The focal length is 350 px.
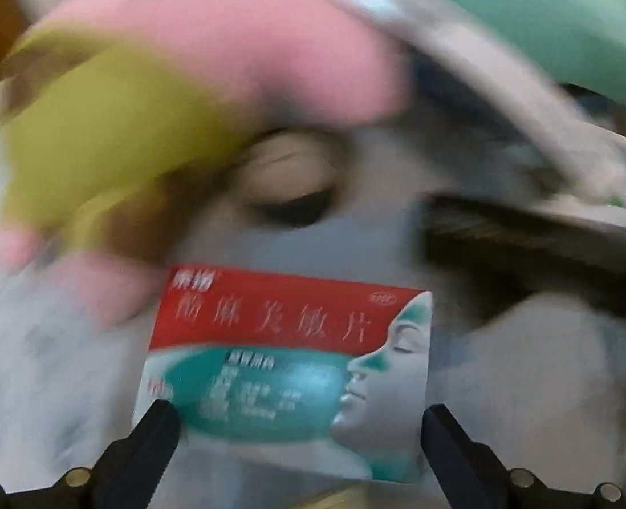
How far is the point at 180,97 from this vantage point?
0.106 m

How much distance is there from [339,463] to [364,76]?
0.126 meters

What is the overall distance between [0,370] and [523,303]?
258 mm

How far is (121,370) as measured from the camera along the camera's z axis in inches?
4.76

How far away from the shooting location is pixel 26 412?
0.113 metres

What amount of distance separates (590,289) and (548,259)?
31 mm

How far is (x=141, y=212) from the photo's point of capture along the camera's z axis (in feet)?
0.391

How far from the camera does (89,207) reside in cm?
10.9

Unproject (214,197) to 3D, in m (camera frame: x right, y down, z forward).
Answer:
(-0.045, -0.028, 0.158)

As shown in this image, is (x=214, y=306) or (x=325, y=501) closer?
(x=325, y=501)

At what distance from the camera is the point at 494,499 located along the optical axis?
0.184 ft

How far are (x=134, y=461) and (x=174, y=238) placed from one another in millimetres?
99

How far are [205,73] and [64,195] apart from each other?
6.8cm

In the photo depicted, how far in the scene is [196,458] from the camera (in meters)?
0.104

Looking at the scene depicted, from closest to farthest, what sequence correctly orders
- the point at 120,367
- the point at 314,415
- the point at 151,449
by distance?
the point at 151,449 → the point at 314,415 → the point at 120,367

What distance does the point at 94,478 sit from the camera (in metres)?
0.058

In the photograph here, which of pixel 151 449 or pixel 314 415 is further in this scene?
pixel 314 415

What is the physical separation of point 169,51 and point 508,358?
6.32 inches

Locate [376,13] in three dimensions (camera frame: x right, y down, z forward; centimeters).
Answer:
(2.3, -8.6, 10.1)

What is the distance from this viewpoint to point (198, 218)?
15.2 cm

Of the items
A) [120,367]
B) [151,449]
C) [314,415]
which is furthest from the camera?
[120,367]

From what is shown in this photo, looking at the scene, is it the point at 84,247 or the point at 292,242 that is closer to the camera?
the point at 84,247

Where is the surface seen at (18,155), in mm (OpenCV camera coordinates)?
(-107, -43, 92)
